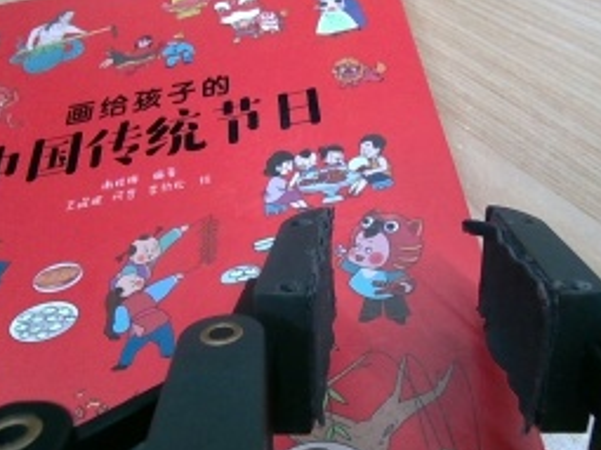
Who is nearer to the camera, the point at (34, 262) or the point at (477, 392)?
=> Looks like the point at (477, 392).
The point at (507, 74) is how far from the camera? No need to be exact.
=> Its depth is about 0.16 m.
How much distance separates the camera from the point at (484, 50)? No need to be exact.
=> The point at (484, 50) sits about 0.17 m away.
Work out how far the point at (573, 71) is from the camera's viewpoint. No need to be exact.
=> About 0.16 m from the camera.
Please determine how far apart the point at (364, 279) and the point at (573, 71) are. No need to be exact.
=> roughly 0.10 m
Depth of the point at (364, 279) from the viewer? No need to be exact.
=> It's about 0.12 m away.
